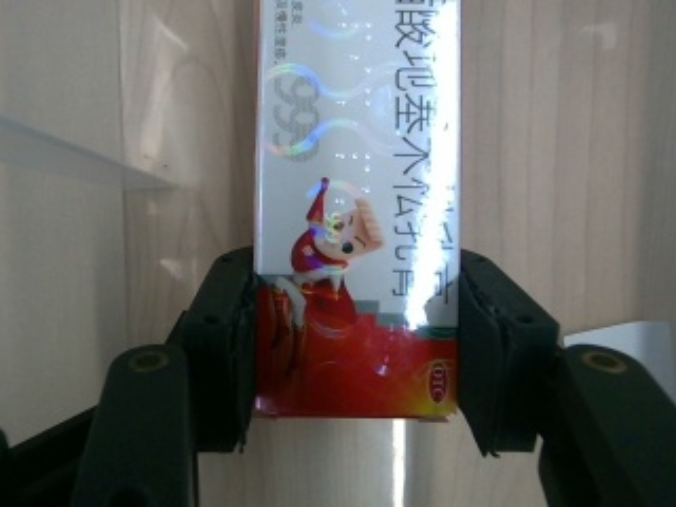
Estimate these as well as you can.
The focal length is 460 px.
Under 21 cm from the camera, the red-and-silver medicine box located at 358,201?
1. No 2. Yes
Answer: 2.
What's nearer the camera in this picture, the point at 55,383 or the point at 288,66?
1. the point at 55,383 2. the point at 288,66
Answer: 2.
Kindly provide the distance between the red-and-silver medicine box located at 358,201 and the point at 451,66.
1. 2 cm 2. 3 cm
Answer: 2.
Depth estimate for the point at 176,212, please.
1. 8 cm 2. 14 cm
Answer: 2.
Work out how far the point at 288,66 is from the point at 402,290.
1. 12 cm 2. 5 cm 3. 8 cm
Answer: 2.
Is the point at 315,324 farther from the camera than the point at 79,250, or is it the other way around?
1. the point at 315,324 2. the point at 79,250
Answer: 2.
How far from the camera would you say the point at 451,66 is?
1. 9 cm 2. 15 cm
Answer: 1.
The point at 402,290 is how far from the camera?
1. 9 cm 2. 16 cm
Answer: 1.
